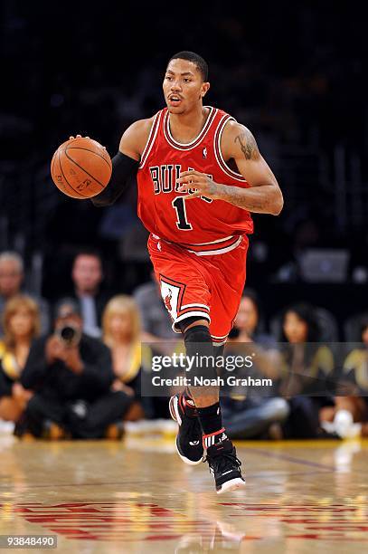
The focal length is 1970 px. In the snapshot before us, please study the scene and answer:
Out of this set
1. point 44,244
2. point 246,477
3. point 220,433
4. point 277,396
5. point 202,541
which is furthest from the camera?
point 44,244

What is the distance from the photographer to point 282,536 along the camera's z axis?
7.49 metres

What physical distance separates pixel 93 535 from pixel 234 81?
71.4 feet

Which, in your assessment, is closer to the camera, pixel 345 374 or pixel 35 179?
pixel 345 374

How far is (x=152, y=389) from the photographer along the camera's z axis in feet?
55.7

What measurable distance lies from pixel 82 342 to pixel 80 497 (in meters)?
7.66

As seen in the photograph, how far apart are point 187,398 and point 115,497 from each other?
4.69 ft

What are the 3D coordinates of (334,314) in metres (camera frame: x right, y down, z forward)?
(1.54, 0.38, 20.17)

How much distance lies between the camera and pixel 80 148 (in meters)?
10.2

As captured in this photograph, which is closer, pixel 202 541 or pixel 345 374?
pixel 202 541

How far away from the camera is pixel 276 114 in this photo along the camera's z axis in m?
29.1

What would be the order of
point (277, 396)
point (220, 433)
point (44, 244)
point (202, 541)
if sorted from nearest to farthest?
1. point (202, 541)
2. point (220, 433)
3. point (277, 396)
4. point (44, 244)

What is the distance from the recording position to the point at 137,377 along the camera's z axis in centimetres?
1858

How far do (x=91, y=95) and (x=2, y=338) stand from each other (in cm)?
934

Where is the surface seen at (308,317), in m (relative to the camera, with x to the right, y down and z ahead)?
(1.15, 0.37, 18.14)

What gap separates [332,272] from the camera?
2252 cm

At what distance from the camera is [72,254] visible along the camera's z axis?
21031 millimetres

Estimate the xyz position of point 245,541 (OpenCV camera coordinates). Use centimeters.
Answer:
(23, 98, 727)

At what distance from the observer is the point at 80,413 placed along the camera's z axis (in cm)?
1722

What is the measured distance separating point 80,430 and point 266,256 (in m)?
6.49

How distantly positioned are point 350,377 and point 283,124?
11.1 meters

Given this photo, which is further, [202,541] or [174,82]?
[174,82]

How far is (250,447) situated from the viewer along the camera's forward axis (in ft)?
53.1
